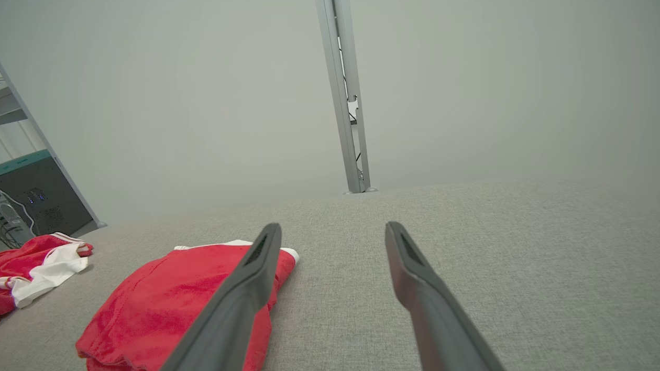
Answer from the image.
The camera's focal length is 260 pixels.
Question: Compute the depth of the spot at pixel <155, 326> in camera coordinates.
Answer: about 0.190 meters

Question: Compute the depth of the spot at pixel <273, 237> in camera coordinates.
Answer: about 0.096 meters

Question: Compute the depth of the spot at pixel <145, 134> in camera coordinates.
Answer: about 0.767 meters

